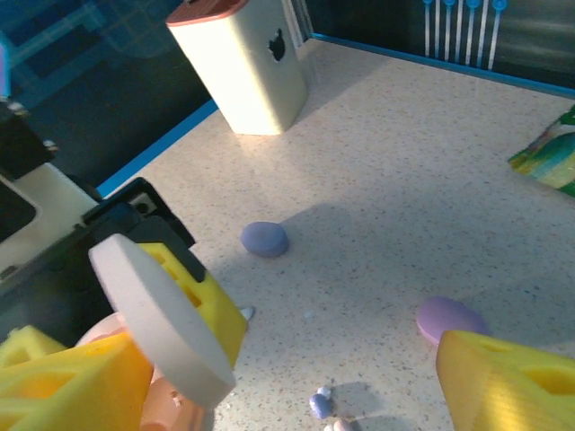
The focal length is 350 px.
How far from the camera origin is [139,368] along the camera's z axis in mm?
87

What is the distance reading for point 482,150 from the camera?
1.419 ft

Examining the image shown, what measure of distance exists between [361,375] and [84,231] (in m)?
0.27

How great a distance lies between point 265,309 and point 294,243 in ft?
0.29

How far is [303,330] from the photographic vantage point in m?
0.37

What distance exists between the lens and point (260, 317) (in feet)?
1.30

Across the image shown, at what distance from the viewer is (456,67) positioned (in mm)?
554

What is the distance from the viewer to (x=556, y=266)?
0.33 meters

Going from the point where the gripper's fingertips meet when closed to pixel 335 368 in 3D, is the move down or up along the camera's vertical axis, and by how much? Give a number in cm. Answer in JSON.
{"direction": "down", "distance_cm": 10.9}

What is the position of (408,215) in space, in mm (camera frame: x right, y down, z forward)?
(140, -5, 412)

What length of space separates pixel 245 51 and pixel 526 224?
0.40m

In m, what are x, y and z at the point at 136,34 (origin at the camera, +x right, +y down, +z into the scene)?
(-0.268, -0.324, 0.612)

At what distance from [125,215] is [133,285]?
7.7cm

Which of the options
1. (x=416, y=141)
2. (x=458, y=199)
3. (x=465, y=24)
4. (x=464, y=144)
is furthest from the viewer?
(x=465, y=24)

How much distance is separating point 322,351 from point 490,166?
0.952 ft

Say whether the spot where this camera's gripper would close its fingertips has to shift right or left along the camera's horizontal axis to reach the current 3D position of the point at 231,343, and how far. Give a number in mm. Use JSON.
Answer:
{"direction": "left", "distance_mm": 22}

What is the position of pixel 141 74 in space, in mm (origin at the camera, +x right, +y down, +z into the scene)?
(-274, -269, 650)

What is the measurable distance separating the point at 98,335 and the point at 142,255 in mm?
40

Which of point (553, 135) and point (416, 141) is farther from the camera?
point (416, 141)

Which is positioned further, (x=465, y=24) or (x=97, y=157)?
(x=97, y=157)

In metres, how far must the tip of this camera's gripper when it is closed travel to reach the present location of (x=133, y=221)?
0.09

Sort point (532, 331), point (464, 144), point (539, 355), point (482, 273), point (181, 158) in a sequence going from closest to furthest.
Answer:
point (539, 355) → point (532, 331) → point (482, 273) → point (464, 144) → point (181, 158)

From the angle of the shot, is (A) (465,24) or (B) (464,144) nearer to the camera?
(B) (464,144)

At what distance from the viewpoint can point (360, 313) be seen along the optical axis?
36.0 centimetres

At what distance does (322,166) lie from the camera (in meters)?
0.51

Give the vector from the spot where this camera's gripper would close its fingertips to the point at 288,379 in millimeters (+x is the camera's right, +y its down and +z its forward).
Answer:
(-1, 123, 252)

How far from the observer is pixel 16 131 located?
11.7cm
